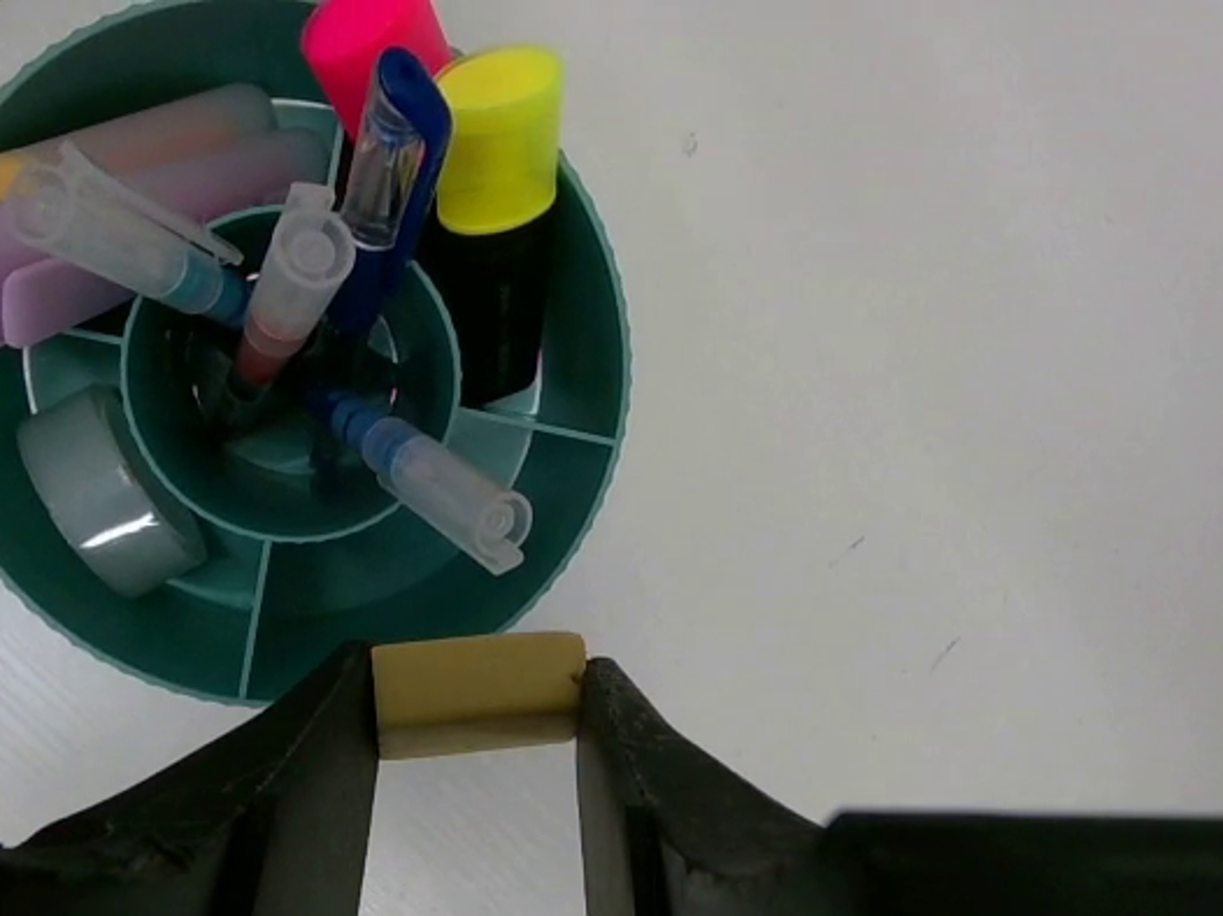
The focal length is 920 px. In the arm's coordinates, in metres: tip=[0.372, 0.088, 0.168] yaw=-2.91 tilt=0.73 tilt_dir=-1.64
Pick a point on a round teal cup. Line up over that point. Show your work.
Round teal cup: pixel (310, 570)
Where the gripper would land: (476, 668)
Offset right in the image ~ -0.021 m
Offset up in the image ~ -0.007 m, after correcting for the viewing angle (in raw pixels, the point is above the landing spot)
Image right, in the arm's axes = (cos(yaw), sin(yaw)) = (cos(-2.91), sin(-2.91)) = (-0.973, -0.230)
Image up, in the arm's axes = (-sin(yaw), cos(yaw)) = (0.230, -0.973)
Move = offset right * image right + offset up * image up = -0.021 * (-0.973, -0.230) + (-0.007) * (0.230, -0.973) = (0.019, 0.012) m
New position = tip + move = (0.372, 0.088) + (0.019, 0.012) = (0.391, 0.100) m
Length of the move = sqrt(0.019**2 + 0.012**2) = 0.022 m
Already lined up (within 0.02 m)? 0.022 >= 0.02, so no
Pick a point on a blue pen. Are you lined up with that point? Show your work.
Blue pen: pixel (408, 117)
Where the gripper would land: (476, 668)
Offset right in the image ~ -0.011 m
Offset up in the image ~ 0.082 m
Image right, in the arm's axes = (cos(yaw), sin(yaw)) = (cos(-2.91), sin(-2.91)) = (-0.973, -0.230)
Image up, in the arm's axes = (-sin(yaw), cos(yaw)) = (0.230, -0.973)
Move = offset right * image right + offset up * image up = -0.011 * (-0.973, -0.230) + 0.082 * (0.230, -0.973) = (0.030, -0.077) m
New position = tip + move = (0.372, 0.088) + (0.030, -0.077) = (0.402, 0.011) m
Length of the move = sqrt(0.030**2 + (-0.077)**2) = 0.083 m
Lined up (within 0.02 m)? 0.083 >= 0.02, so no
